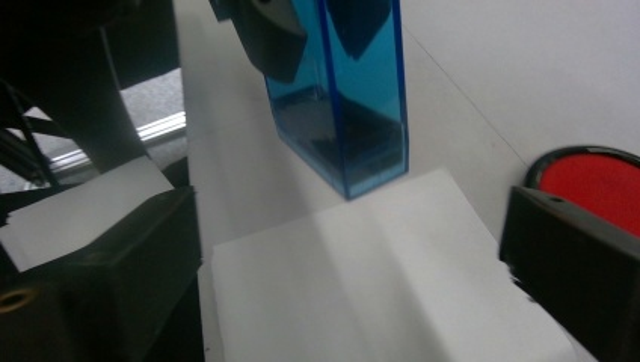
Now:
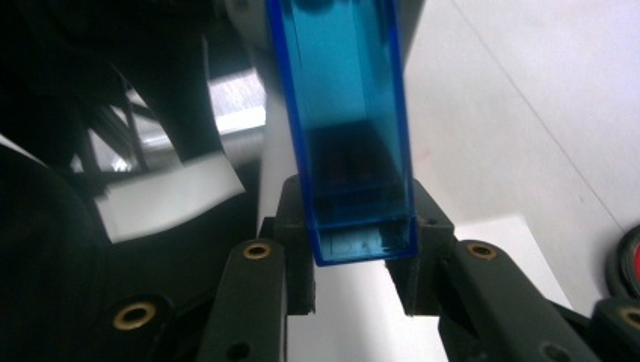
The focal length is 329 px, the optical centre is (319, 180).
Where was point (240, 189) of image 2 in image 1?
[169, 186]
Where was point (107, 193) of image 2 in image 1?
[9, 217]
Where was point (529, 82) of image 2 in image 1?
[437, 46]
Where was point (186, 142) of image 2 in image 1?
[104, 150]
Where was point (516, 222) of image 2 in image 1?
[441, 173]
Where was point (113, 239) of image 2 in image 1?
[23, 266]
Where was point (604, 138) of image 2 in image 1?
[505, 88]
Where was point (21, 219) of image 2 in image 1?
out of view
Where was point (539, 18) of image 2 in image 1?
out of view
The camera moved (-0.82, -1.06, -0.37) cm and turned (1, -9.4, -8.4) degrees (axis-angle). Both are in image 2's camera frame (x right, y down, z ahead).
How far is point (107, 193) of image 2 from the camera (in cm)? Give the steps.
In image 1: (9, 217)
Lens distortion: small
With the camera's turn undone = (9, 217) rotated by (-1, 9.4, 8.4) degrees = (96, 181)
Disparity in y = 181 - 193 = -12 px
Pixels from centre = 181 - 180 = 1 px
Depth = (focal length * move down - pixels from centre * move ahead) / disparity = (329 * (-1.06) - 1 * (-0.37)) / (-12) = (-348.74 - (-0.37)) / (-12) = -348.37 / (-12) = 29.0 cm
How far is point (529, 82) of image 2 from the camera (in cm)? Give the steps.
In image 1: (437, 46)
Lens distortion: small
With the camera's turn undone = (437, 46) rotated by (-1, 9.4, 8.4) degrees = (521, 66)
Disparity in y = 66 - 82 = -16 px
Pixels from centre = 66 - 180 = -114 px
Depth = (focal length * move down - pixels from centre * move ahead) / disparity = (329 * (-1.06) - (-114) * (-0.37)) / (-16) = (-348.74 - 42.18) / (-16) = -390.92 / (-16) = 24.4 cm
